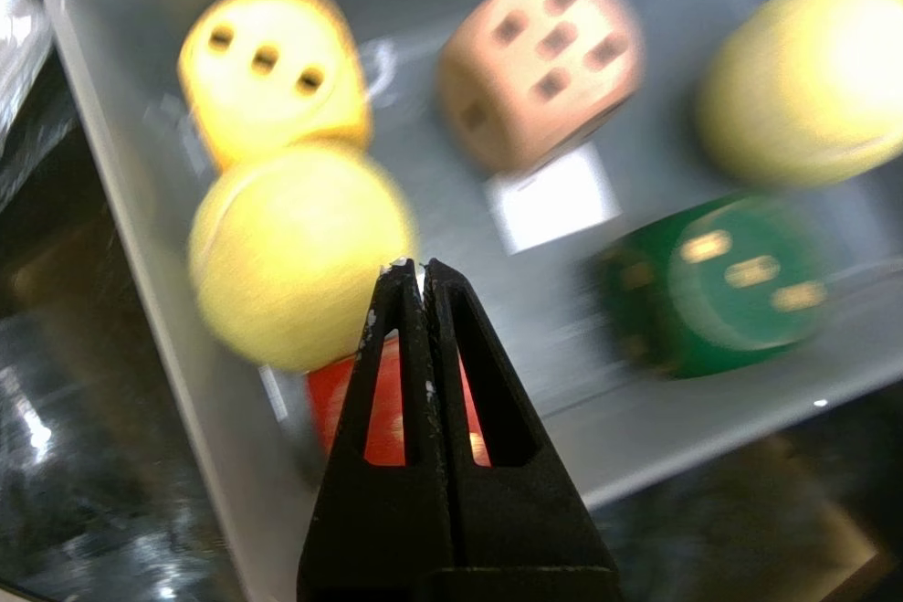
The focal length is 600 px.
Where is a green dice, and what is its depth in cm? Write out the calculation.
Location: (716, 292)
Edges: (688, 210), (740, 366)
Size in pixels = √((740 - 688)² + (366 - 210)²) = 164 px
Real size ≈ 4.9 cm
Distance from the camera = focal length · real size / size in pixels = 600 · 4.9 / 164 = 17.9 cm
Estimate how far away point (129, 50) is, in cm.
18.0
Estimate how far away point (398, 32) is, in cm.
22.9
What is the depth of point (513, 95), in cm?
17.9
